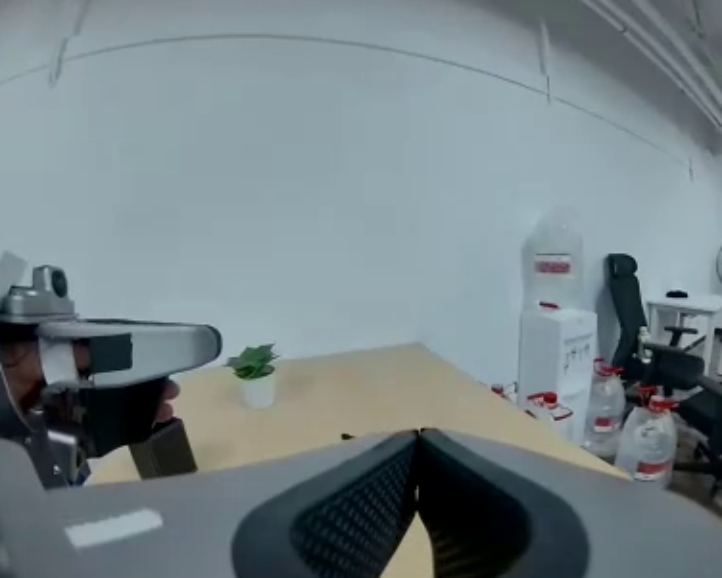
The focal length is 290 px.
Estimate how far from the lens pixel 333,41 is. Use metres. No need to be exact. around 1.12 m
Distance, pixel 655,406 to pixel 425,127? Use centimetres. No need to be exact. around 166 cm
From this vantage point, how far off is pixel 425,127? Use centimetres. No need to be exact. around 123 cm
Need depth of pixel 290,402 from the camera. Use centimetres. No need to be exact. around 82 cm
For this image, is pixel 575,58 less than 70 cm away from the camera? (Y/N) N
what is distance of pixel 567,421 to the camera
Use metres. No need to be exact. around 1.02 m
